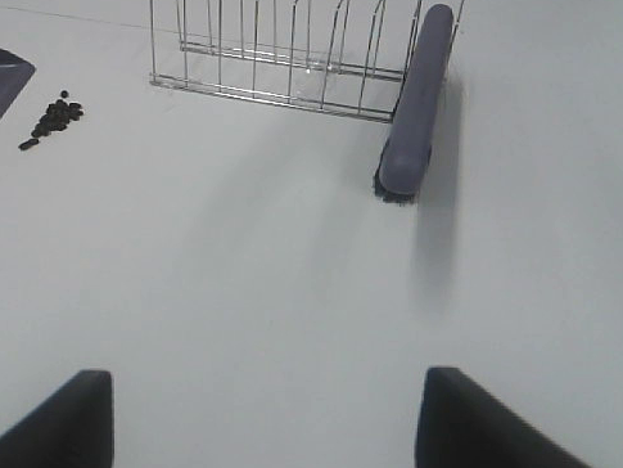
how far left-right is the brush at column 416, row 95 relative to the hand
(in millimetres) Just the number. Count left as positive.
-126
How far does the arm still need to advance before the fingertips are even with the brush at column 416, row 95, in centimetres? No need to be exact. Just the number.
40
